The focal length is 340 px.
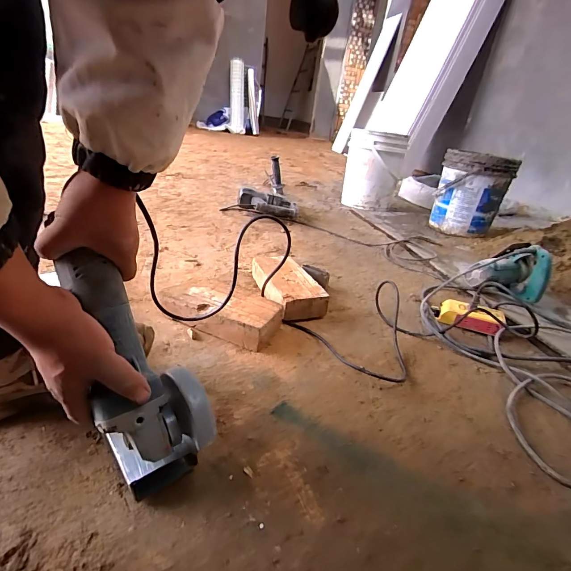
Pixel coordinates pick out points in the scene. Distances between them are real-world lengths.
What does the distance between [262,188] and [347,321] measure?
4.886 feet

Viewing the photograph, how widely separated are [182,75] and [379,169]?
5.470 ft

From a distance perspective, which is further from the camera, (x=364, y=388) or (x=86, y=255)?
(x=364, y=388)

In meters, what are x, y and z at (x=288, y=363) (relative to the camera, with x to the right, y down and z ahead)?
(0.006, 0.149, 0.648)

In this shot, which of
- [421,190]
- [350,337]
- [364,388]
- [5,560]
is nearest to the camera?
[5,560]

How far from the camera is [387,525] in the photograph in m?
0.43

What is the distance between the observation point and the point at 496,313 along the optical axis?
866 mm

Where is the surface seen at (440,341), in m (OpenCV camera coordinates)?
(0.358, 0.129, 0.786)

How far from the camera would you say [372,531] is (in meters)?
0.42

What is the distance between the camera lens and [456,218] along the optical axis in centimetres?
161.2

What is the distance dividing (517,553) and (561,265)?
1.33 metres

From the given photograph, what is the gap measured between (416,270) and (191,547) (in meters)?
1.03

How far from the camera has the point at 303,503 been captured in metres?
0.42

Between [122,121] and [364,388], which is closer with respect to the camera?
[122,121]

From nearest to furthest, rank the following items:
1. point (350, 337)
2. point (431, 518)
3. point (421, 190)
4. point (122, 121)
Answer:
point (122, 121) < point (431, 518) < point (350, 337) < point (421, 190)

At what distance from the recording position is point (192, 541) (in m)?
0.37

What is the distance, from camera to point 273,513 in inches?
16.04

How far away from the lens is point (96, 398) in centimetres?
32.5

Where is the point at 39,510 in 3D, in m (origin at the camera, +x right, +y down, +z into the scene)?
(-0.265, 0.243, 0.366)

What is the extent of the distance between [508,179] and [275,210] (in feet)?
3.30

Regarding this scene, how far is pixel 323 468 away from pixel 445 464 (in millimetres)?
192

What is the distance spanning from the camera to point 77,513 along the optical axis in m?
0.37
